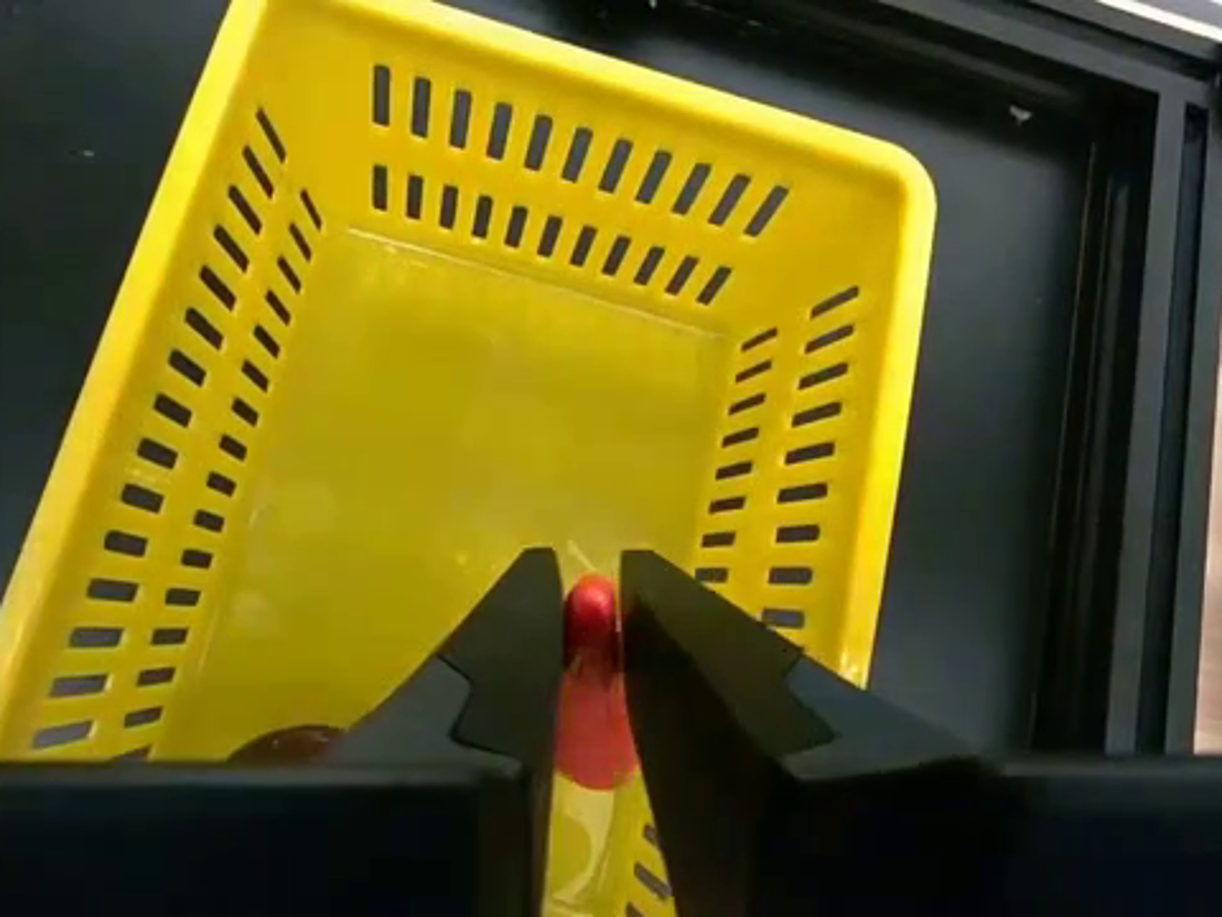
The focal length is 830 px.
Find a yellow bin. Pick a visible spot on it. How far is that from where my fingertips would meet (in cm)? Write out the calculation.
Where the fingertips would meet: at (608, 594), depth ≈ 10.9 cm
Yellow bin: at (518, 309), depth ≈ 17.7 cm
Forward = object depth - fingertip depth = 17.7 - 10.9 = 6.8 cm
Right of the fingertips ≈ -1.3 cm
Down from the fingertips ≈ -4.9 cm
Distance = sqrt(forward^2 + right^2 + down^2) = sqrt(6.8^2 + (-1.3)^2 + (-4.9)^2) = 8.5 cm
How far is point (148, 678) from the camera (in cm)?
14.4
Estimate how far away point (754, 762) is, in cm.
6.2
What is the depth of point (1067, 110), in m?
0.20
